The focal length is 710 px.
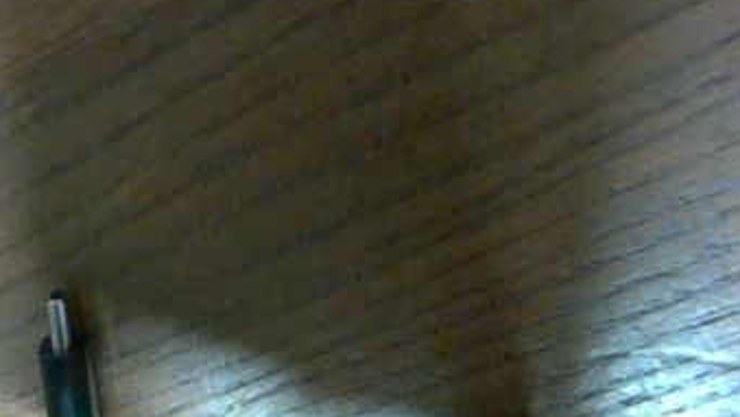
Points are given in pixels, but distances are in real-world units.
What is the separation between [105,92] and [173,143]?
0.011 meters

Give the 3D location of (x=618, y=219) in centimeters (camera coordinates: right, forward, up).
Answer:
(2.9, 9.0, -0.1)

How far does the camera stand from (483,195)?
89 mm

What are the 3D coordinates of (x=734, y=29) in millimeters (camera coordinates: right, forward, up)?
(38, 84, 19)

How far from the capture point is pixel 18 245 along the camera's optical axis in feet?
0.308

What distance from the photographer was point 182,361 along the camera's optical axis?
0.097 metres

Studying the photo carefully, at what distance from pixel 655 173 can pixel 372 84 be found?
34 millimetres

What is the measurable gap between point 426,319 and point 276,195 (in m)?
0.025

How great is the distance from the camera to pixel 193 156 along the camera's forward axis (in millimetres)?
90

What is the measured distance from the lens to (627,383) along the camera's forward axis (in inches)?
3.74

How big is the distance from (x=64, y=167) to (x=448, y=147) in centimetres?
5.0

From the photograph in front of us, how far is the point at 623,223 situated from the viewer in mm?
90

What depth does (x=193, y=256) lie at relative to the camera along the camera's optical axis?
9.3 cm

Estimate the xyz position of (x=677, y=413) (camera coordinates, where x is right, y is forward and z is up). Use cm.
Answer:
(3.8, 9.6, -2.6)

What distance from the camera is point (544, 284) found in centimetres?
9.2

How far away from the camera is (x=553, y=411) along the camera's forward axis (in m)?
0.097

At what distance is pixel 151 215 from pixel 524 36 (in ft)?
0.167
